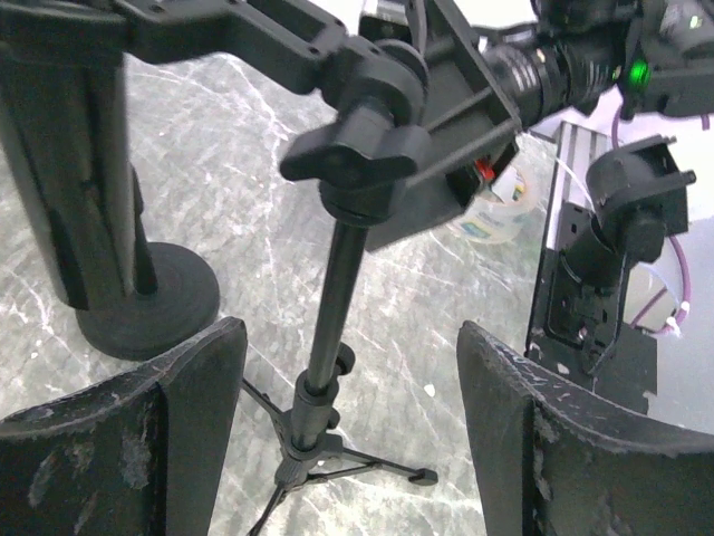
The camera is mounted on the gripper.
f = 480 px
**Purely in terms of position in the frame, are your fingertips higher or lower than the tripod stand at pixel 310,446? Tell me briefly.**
In the frame, the fingertips appear higher than the tripod stand at pixel 310,446.

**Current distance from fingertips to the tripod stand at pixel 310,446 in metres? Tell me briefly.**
Looks like 0.136 m.

